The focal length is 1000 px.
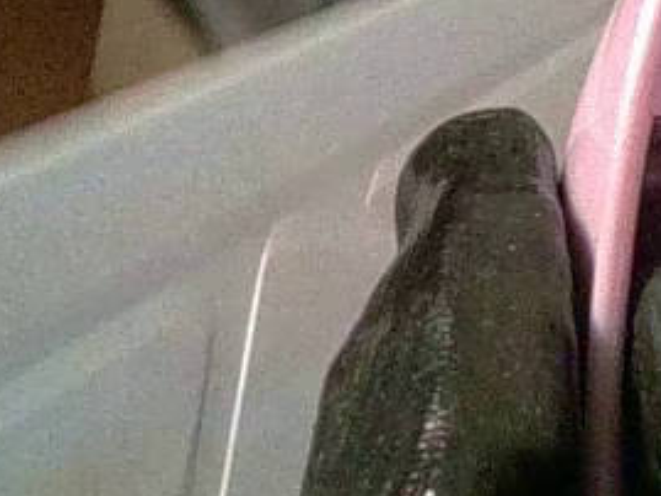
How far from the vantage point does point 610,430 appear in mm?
66

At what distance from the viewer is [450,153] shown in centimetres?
8.1

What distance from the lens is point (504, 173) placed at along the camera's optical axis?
0.08 metres

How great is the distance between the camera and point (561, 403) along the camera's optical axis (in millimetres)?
61

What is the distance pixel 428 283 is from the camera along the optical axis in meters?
0.07

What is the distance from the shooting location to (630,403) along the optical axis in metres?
0.07

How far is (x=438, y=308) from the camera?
0.210 feet

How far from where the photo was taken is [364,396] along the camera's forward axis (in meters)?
0.06

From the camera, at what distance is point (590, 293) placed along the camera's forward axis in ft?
0.22

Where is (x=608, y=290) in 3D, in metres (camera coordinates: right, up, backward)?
(0.019, -0.003, -0.066)

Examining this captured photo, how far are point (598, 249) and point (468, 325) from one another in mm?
12

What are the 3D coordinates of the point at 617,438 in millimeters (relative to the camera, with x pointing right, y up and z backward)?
(19, -12, -66)

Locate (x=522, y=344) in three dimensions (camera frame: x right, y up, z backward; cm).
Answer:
(1.2, -0.6, -6.2)
